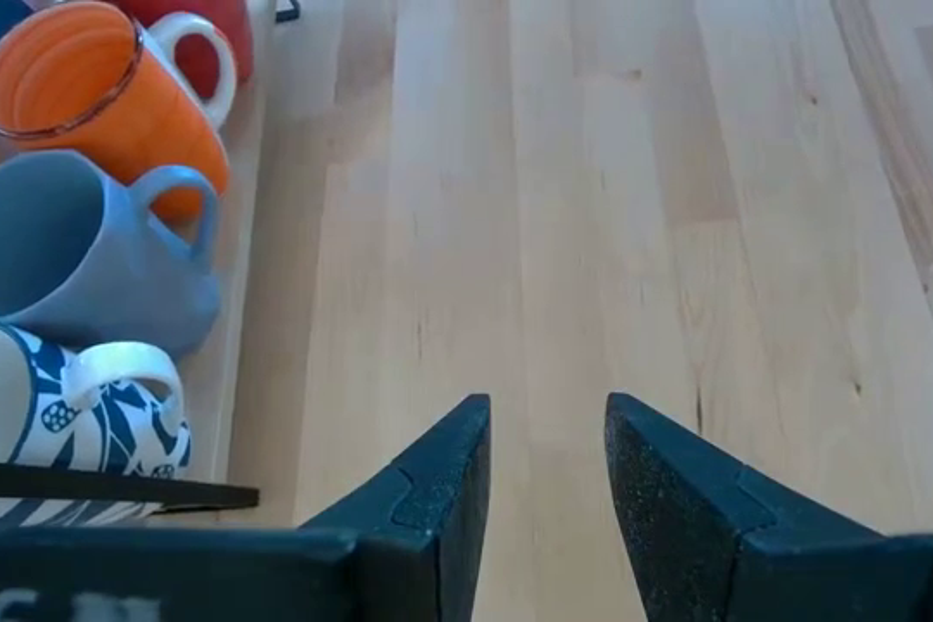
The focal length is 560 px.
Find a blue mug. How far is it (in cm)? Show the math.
Position in the image: (114, 296)
Edges: (71, 344), (87, 160)
Apparent size = √((87 - 71)² + (344 - 160)²) = 185 px
Physical size ≈ 8.4 cm
Depth = focal length × physical size / apparent size = 560 × 8.4 / 185 = 25.4 cm
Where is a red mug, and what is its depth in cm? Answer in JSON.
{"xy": [203, 71], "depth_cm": 33.7}
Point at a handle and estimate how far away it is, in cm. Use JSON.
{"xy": [203, 28], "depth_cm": 30.7}
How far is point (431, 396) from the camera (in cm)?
34.3
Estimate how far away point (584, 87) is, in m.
0.41
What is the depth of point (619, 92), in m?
0.40
